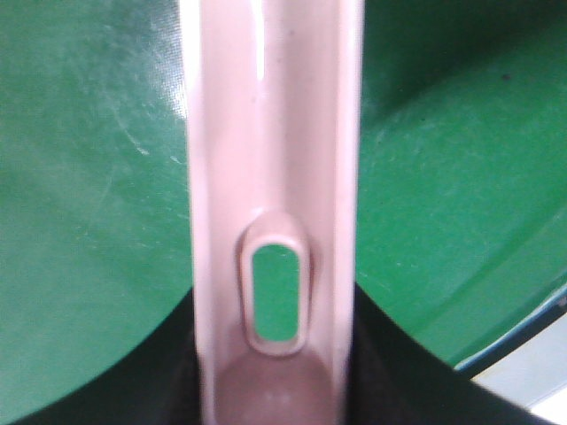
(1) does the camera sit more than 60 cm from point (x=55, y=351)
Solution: no
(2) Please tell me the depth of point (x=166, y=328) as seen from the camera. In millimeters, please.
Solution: Around 89 mm.
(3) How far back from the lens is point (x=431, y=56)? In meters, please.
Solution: It's 0.160 m away.
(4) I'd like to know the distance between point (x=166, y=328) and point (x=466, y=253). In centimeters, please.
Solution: About 16.5 cm apart.
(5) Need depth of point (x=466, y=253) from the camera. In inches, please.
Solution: Looks like 8.2 in.
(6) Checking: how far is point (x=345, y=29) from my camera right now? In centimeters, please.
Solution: It's about 9.6 cm away.
